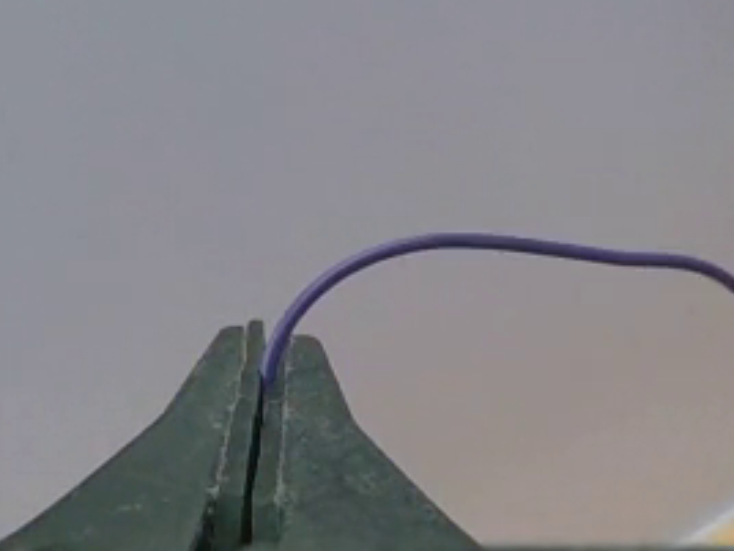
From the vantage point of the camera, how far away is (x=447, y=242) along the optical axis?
632 mm

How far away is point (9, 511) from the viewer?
2.013 ft

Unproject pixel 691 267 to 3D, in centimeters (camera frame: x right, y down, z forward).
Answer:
(21.2, -0.6, 71.4)

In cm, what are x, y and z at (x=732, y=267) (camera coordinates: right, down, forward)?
(24.3, -0.6, 72.6)

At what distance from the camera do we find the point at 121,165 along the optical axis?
558 millimetres

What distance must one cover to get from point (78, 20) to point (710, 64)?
0.379 metres

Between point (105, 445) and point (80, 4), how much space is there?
253 millimetres

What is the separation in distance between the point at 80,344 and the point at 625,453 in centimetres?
38.6

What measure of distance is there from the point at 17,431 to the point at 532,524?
358 mm

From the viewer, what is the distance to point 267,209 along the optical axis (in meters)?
0.599

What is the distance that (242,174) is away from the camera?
584 mm

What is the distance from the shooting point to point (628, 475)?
766mm

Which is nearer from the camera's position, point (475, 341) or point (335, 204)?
point (335, 204)

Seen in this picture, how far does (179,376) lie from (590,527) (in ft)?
1.080

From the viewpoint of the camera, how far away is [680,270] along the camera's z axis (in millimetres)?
712

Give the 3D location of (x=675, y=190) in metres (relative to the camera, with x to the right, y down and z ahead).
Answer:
(0.194, -0.054, 0.686)

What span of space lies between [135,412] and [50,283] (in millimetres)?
95

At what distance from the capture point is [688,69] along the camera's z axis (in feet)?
2.151

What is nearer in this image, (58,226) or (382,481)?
(382,481)

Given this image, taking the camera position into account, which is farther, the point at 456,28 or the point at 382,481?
the point at 456,28

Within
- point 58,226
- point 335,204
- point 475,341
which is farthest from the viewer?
point 475,341

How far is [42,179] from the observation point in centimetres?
54.6

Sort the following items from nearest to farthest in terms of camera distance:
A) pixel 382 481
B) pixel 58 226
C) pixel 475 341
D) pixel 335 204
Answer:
pixel 382 481 → pixel 58 226 → pixel 335 204 → pixel 475 341
